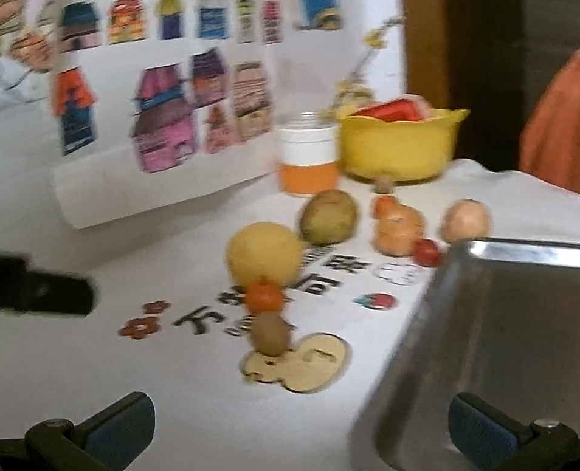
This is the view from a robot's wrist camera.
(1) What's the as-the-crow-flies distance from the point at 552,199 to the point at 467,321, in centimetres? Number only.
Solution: 37.6
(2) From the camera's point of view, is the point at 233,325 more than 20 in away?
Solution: Nope
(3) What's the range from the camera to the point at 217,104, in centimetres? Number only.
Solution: 51.0
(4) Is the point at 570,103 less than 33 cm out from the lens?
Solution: Nope
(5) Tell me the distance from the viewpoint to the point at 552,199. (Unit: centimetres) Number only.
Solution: 56.3
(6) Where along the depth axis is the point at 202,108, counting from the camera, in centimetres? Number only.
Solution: 49.0
